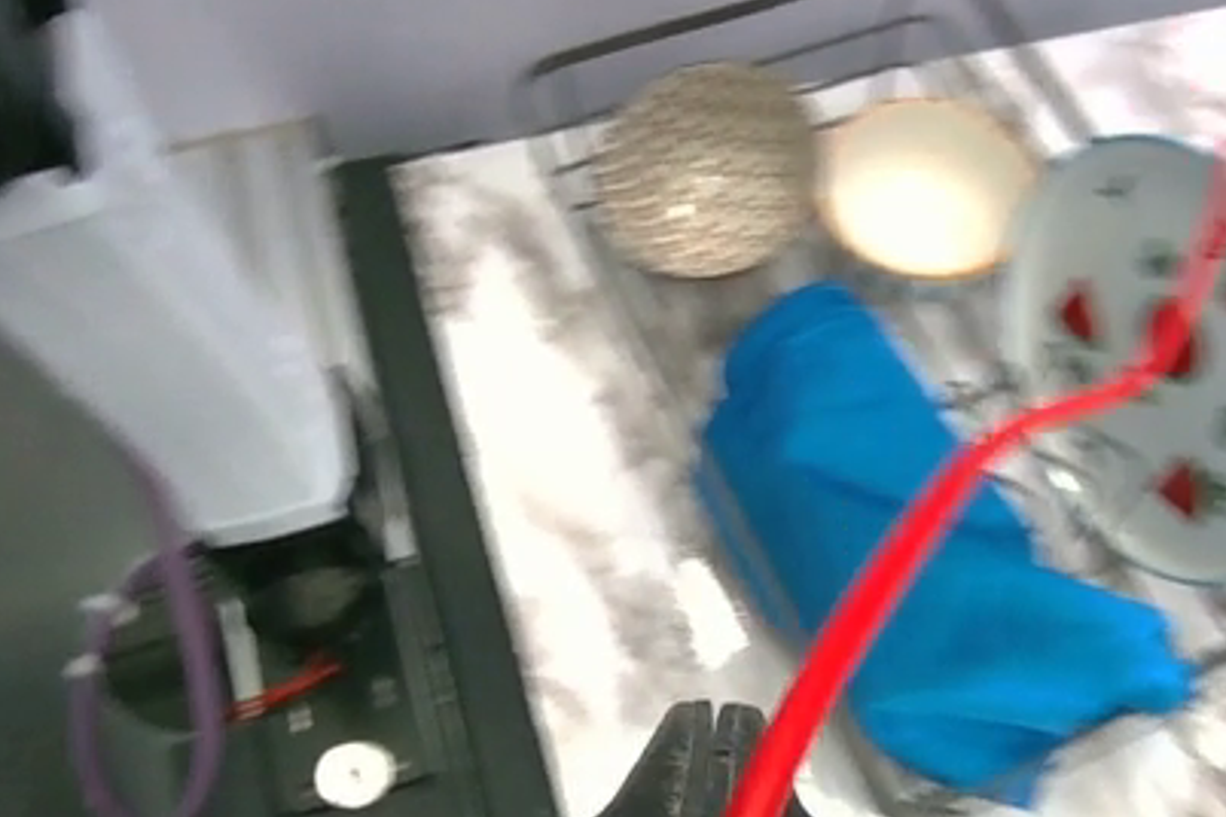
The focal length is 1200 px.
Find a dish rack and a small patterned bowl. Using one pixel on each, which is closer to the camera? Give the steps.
Dish rack: at (943, 41), depth ~ 74.2 cm
Small patterned bowl: at (706, 166), depth ~ 59.9 cm
Comparison: 59.9 < 74.2
Closer to the camera: small patterned bowl
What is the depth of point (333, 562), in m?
0.52
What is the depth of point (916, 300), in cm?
65.0
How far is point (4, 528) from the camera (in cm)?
57.4
